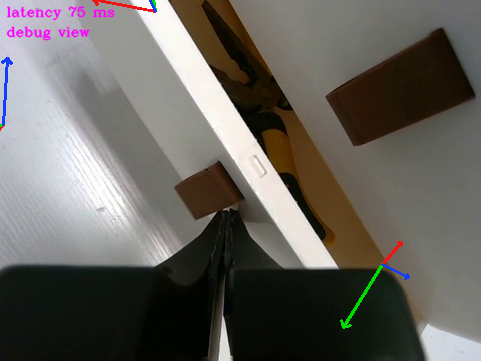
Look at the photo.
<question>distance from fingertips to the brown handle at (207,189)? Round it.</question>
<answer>1 inch</answer>
